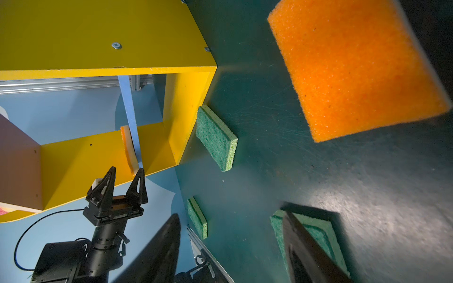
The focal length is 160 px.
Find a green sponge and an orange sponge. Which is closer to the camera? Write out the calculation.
Green sponge: at (219, 139), depth ≈ 27.4 cm
Orange sponge: at (367, 84), depth ≈ 9.8 cm
Comparison: 9.8 < 27.4
Answer: orange sponge
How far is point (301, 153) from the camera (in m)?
0.169
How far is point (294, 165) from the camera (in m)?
0.179
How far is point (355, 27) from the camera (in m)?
0.097
